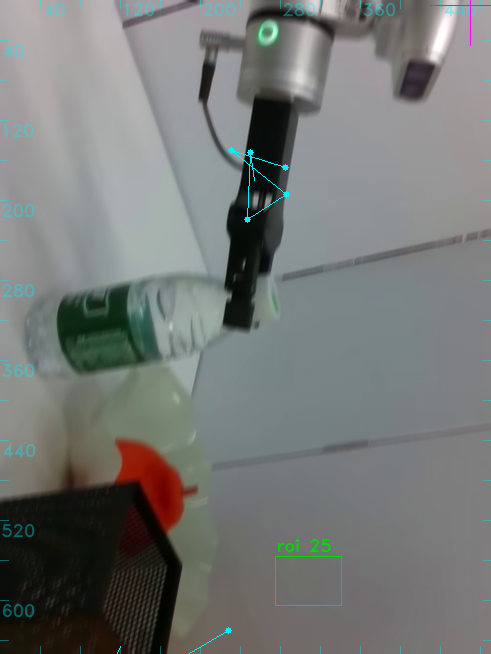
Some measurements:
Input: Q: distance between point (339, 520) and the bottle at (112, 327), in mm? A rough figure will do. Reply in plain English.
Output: Best guess: 278 mm.
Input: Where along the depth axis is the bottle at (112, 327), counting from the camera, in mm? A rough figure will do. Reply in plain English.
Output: 419 mm, roughly.
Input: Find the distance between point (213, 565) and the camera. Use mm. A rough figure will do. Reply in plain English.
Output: It's 554 mm away.
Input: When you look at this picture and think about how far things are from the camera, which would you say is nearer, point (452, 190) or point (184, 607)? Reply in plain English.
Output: That's point (184, 607).
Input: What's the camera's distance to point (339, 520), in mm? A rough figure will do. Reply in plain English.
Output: Around 553 mm.
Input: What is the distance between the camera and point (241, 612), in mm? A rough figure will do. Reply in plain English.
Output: 506 mm from the camera.
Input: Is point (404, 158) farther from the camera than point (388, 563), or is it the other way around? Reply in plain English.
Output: Farther: point (404, 158)
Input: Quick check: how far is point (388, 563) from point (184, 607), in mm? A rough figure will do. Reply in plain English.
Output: Around 167 mm.
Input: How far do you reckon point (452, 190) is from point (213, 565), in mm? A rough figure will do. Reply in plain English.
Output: 606 mm or so.
